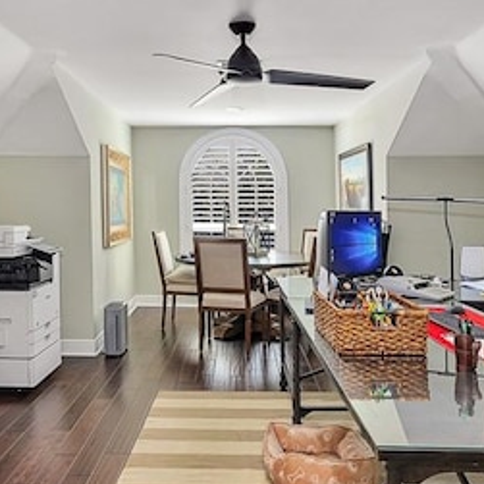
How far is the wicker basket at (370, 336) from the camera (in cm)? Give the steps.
Edge pixels: (314, 324), (427, 330)
Physical span ≈ 35.7 cm
Span in pixels = √((427 − 314)² + (330 − 324)²) = 113 px
Focal length ≈ 600 px
Depth = focal length × physical span ÷ span in pixels = 600 × 35.7 ÷ 113 = 189.6 cm
